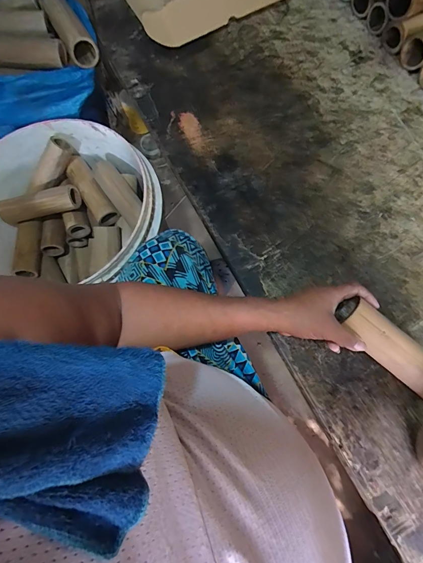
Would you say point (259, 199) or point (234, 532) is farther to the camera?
point (259, 199)

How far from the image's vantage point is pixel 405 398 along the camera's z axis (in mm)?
460

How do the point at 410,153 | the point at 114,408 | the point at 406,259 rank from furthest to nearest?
1. the point at 410,153
2. the point at 406,259
3. the point at 114,408

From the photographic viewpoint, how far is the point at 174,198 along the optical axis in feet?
3.735

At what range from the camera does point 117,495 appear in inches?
7.89

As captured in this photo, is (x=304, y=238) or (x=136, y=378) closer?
(x=136, y=378)

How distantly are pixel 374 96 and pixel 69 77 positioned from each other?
58.7 cm

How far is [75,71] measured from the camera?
60.0cm

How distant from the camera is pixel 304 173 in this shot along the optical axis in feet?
1.839

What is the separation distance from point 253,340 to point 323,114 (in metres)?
0.621

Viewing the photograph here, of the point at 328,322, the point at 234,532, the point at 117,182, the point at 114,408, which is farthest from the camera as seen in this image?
the point at 117,182

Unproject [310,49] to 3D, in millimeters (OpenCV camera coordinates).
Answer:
(206, -482, 642)

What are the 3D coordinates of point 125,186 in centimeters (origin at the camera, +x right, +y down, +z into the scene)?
(-19.7, -22.0, 72.5)

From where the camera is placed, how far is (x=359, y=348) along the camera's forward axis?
0.423 meters

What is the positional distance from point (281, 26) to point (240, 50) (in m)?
0.112

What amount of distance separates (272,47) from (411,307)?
581mm

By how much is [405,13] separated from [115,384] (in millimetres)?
785

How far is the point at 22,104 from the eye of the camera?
0.612 m

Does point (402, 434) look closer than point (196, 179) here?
Yes

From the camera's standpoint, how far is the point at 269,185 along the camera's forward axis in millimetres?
559

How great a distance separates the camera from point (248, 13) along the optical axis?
641 mm

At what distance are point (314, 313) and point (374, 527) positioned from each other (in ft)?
2.816

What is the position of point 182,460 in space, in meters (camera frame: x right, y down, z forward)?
(-0.024, 0.150, 0.271)
